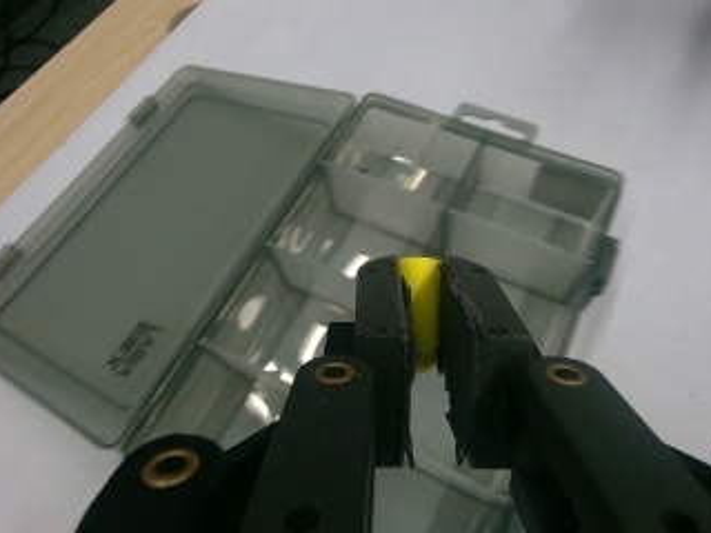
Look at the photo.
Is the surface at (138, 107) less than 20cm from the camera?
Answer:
No.
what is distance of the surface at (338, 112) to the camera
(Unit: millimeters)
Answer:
269mm.
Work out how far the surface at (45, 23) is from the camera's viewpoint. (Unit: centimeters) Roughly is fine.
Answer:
159cm.
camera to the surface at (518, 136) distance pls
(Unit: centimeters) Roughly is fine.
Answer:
28cm.
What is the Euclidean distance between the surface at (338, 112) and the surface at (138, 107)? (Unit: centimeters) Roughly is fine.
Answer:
13cm.
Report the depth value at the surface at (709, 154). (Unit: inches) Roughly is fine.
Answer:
10in.
